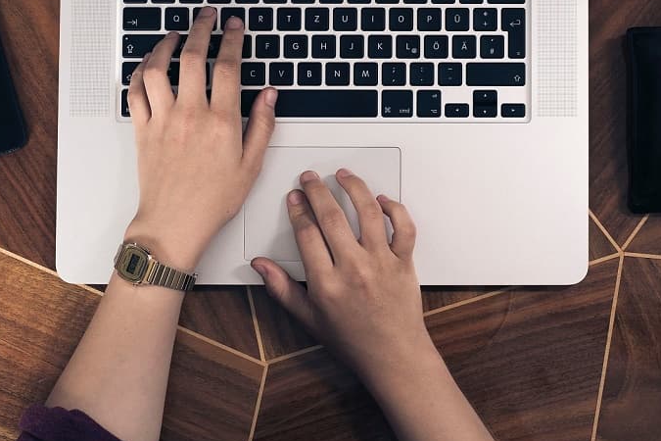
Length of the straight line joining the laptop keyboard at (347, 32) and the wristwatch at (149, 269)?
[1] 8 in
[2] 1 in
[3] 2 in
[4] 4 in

1

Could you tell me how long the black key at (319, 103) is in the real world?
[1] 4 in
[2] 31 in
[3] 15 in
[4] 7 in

1

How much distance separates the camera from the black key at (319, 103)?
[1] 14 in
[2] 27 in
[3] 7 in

2

